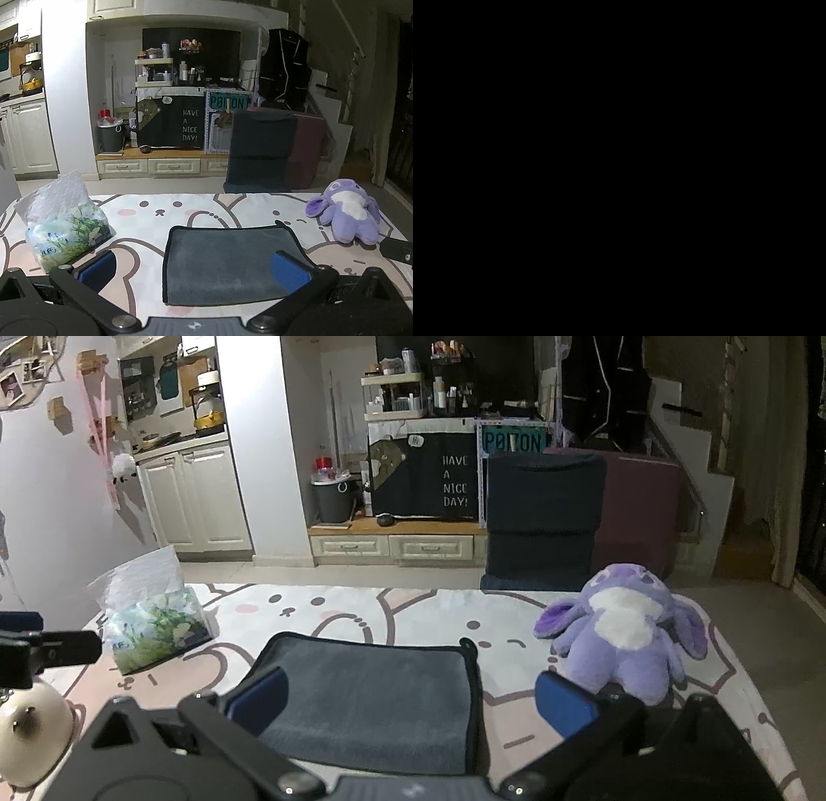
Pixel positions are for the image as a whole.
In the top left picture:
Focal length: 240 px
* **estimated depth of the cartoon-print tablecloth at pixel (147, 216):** 0.55m
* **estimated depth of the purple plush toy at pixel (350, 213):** 0.50m
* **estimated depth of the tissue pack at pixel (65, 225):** 0.38m
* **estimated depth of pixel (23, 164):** 1.96m
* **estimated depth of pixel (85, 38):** 1.57m
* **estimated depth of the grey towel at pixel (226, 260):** 0.43m
